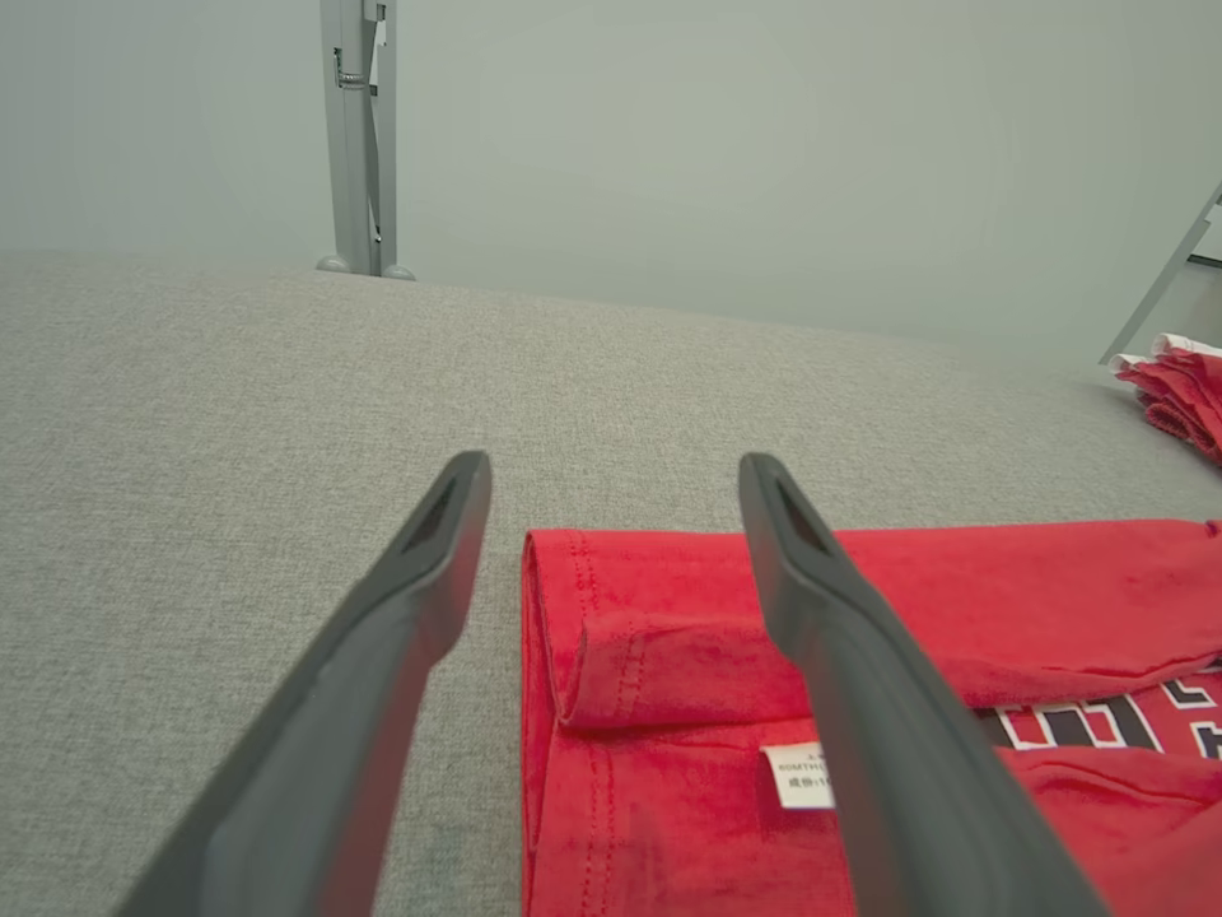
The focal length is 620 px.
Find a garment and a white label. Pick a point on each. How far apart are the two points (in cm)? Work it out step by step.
Garment: at (1172, 615), depth ≈ 23.3 cm
White label: at (793, 759), depth ≈ 15.0 cm
Difference across the image ≈ 18.0 cm
Depth difference = 23.3 - 15.0 = 8.3 cm
Total distance = √(difference across the image² + depth difference²) = √(18.0² + 8.3²) = 19.8 cm
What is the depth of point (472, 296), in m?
0.401
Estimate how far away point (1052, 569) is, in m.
0.240
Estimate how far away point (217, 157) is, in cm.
58.9
